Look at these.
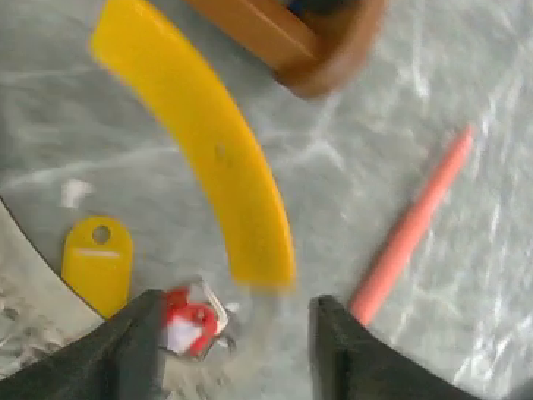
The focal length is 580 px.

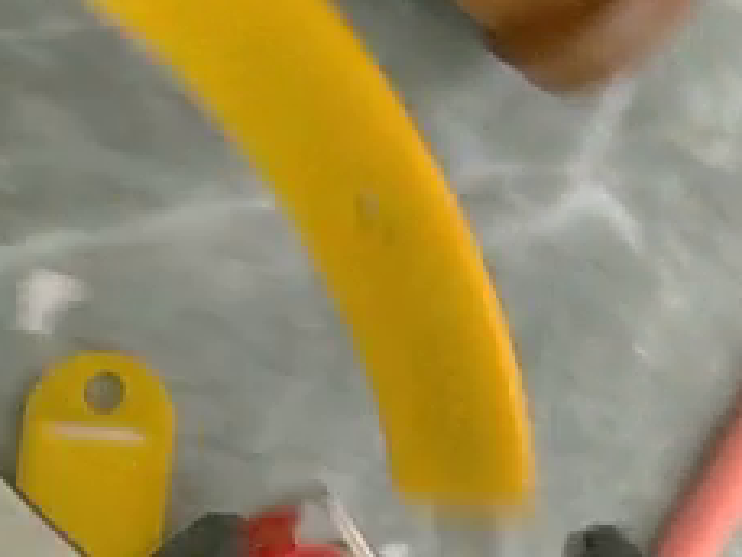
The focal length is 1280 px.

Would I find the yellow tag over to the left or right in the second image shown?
left
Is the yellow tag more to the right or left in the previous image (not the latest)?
left
